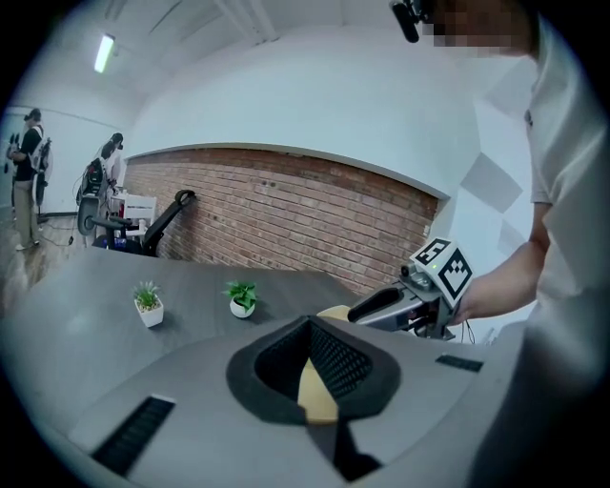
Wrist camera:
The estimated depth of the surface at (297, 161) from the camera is 35.0 inches.
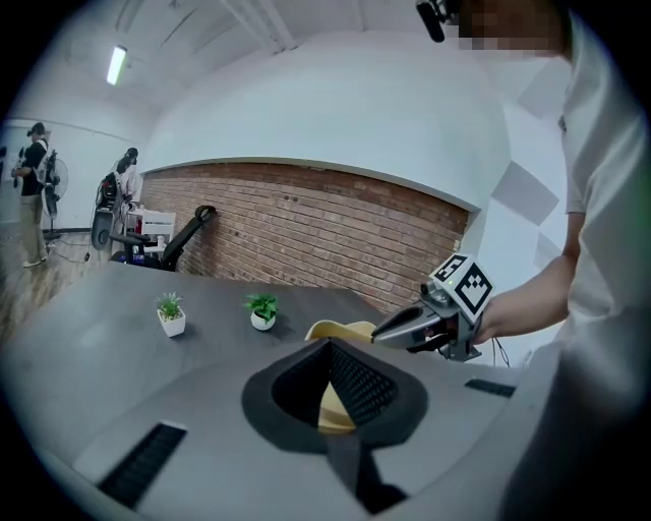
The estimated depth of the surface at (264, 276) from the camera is 44.1 inches.
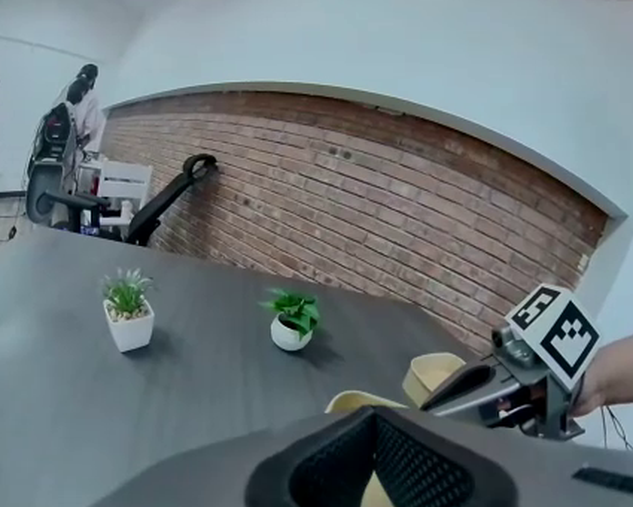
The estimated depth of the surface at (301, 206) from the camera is 42.1 inches.
